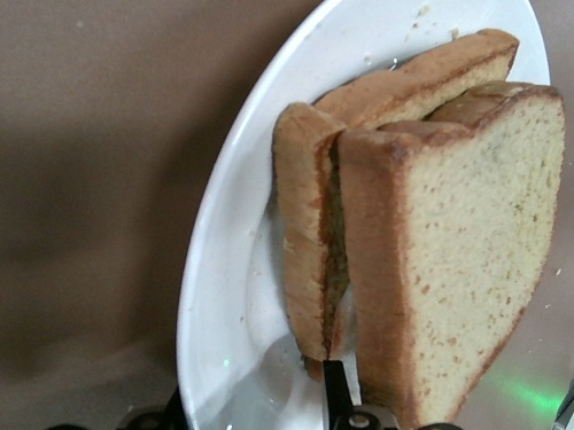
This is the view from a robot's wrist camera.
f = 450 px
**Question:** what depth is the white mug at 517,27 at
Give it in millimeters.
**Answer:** no white mug in view

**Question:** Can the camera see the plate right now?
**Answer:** yes

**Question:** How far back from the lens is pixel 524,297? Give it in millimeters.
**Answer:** 213

